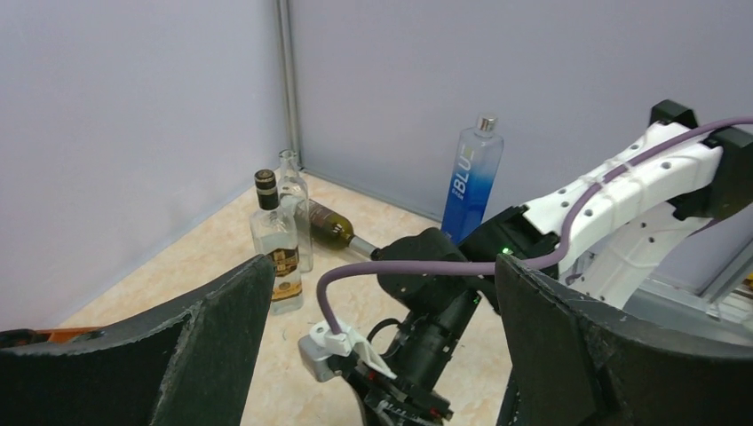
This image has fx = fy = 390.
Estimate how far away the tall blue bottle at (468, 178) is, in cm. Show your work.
True size ≈ 7.9 cm
Edge pixels: (451, 174), (492, 184)
Size in pixels = √((492 - 451)² + (184 - 174)²) = 42 px
Depth = focal length × true size / size in pixels = 390 × 7.9 / 42 = 73.4 cm
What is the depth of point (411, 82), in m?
0.828
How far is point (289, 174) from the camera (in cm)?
64.0
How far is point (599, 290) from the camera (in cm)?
49.1
